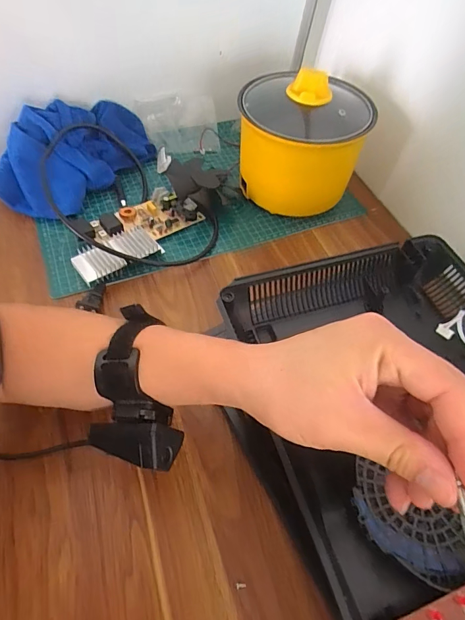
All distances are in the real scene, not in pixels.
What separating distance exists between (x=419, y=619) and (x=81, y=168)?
0.58 meters

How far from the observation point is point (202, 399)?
0.25m

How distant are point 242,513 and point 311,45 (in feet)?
2.34

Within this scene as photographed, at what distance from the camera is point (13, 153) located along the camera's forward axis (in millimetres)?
490

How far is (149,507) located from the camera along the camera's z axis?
1.044 feet

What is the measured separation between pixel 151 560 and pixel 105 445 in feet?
0.35

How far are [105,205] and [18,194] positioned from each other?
0.11m

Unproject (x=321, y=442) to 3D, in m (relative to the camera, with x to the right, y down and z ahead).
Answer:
(0.045, 0.068, 0.192)

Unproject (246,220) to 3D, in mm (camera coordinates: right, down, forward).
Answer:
(19, -127, 531)

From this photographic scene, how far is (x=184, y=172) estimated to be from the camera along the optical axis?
1.778ft

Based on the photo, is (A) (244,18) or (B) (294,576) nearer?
(B) (294,576)

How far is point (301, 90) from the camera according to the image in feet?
1.49

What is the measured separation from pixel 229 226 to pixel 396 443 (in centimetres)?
39.8

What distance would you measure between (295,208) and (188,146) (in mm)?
232

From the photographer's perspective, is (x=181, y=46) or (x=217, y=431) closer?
(x=217, y=431)

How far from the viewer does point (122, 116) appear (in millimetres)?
587

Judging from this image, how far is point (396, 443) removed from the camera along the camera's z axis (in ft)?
0.58

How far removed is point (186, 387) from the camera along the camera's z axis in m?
0.25

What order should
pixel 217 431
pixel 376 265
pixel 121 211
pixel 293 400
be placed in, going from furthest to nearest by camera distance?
pixel 121 211, pixel 376 265, pixel 217 431, pixel 293 400

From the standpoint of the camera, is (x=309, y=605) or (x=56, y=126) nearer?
(x=309, y=605)

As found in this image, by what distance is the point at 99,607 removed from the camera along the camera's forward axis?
27.8cm

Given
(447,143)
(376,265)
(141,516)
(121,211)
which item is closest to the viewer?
(141,516)

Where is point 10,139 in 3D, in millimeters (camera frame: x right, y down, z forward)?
(-291, -224, 492)
